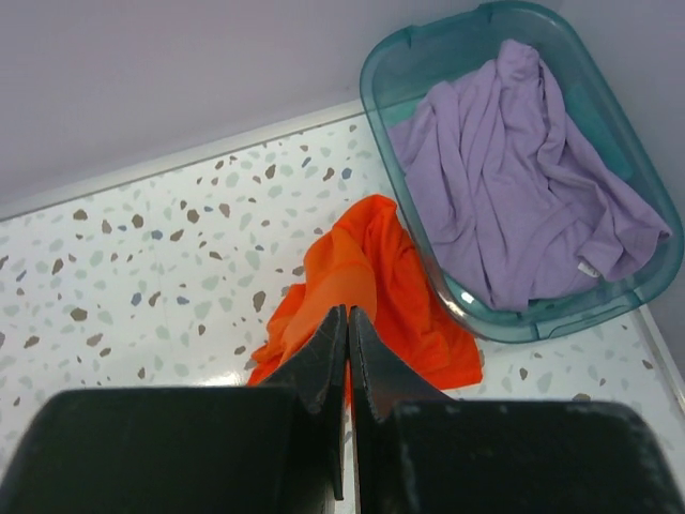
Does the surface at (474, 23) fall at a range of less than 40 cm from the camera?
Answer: No
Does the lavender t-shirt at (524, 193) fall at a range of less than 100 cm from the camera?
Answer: Yes
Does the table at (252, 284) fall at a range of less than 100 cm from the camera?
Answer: Yes
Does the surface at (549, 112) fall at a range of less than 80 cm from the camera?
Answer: Yes
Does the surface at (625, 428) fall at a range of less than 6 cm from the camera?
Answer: Yes
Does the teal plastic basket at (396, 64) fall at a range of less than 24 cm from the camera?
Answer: No
